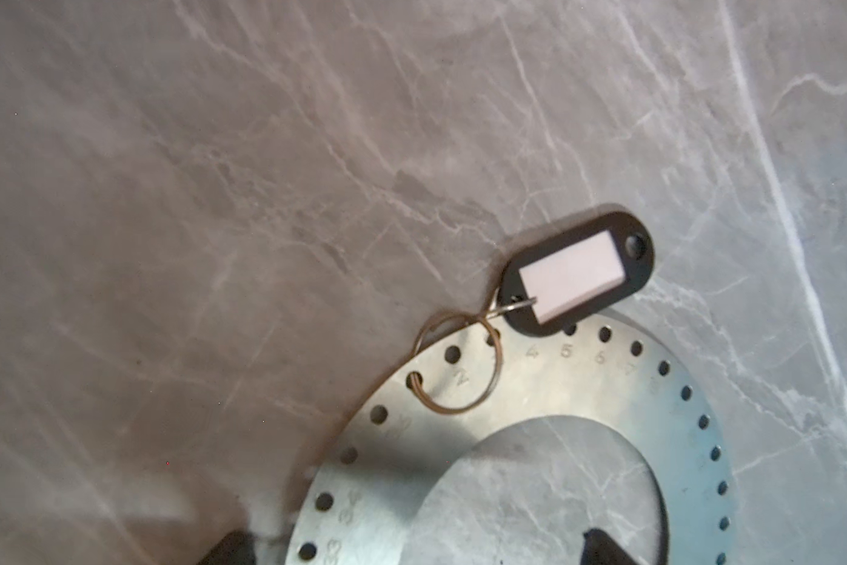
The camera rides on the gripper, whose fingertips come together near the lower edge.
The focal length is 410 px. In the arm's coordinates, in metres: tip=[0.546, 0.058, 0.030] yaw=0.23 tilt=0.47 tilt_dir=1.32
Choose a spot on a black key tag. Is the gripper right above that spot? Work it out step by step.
Black key tag: at (582, 271)
Going straight down, the gripper lands at: (402, 524)
Offset right in the picture ~ 0.049 m
Offset up in the picture ~ 0.063 m
Picture right, in the arm's axes = (cos(yaw), sin(yaw)) = (cos(0.23), sin(0.23)) = (0.974, 0.228)
Picture up, in the arm's axes = (-sin(yaw), cos(yaw)) = (-0.228, 0.974)
Move = offset right * picture right + offset up * picture up = 0.049 * (0.974, 0.228) + 0.063 * (-0.228, 0.974) = (0.033, 0.073) m
New position = tip + move = (0.546, 0.058) + (0.033, 0.073) = (0.579, 0.131) m
Length of the move = sqrt(0.033**2 + 0.073**2) = 0.080 m
Lined up (within 0.02 m)? 0.080 >= 0.02, so no
